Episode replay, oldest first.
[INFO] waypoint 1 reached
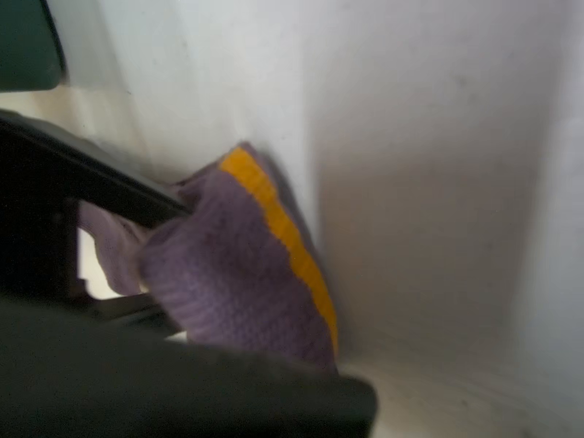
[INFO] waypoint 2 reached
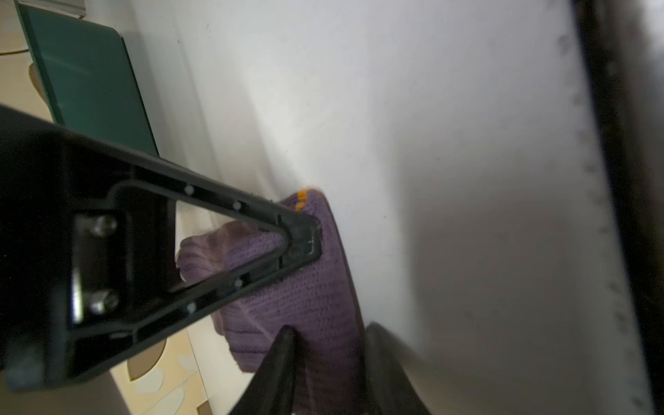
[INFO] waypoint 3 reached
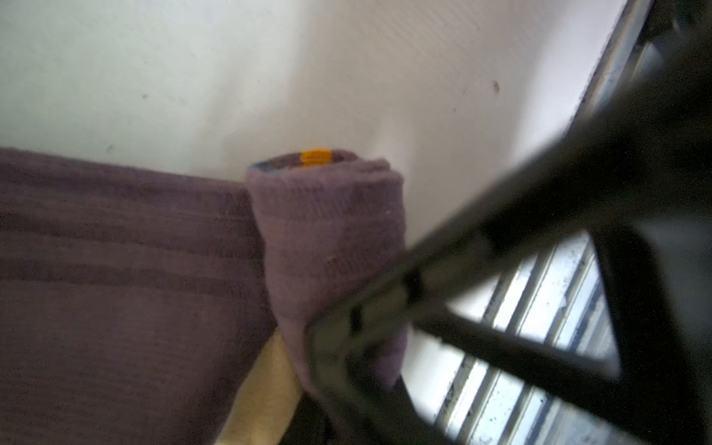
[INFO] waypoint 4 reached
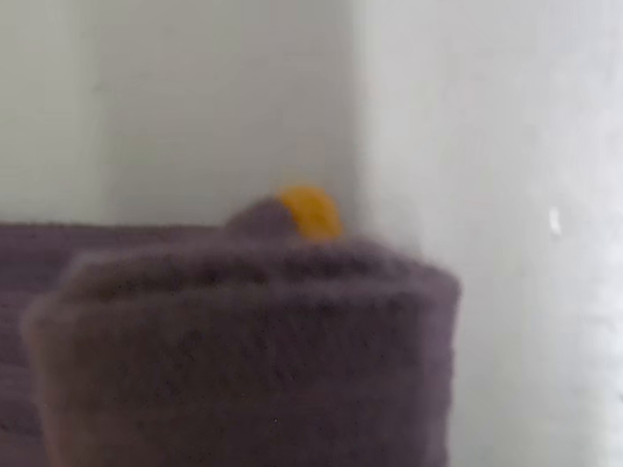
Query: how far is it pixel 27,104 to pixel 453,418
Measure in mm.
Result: About 80 mm.
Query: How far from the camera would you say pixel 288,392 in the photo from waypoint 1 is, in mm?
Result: About 32 mm.
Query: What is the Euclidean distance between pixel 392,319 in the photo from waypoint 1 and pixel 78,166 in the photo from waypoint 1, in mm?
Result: About 95 mm.
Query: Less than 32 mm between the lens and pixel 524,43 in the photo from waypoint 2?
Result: Nope.
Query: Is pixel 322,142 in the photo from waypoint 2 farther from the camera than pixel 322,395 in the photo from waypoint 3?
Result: Yep.
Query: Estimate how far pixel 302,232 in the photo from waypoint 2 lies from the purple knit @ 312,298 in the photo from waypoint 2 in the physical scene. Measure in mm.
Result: About 24 mm.
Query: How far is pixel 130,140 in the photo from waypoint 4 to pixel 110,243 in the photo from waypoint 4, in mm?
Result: About 15 mm.
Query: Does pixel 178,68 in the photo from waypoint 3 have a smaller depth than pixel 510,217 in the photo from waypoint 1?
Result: Nope.
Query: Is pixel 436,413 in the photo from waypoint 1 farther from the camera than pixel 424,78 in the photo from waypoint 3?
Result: Nope.
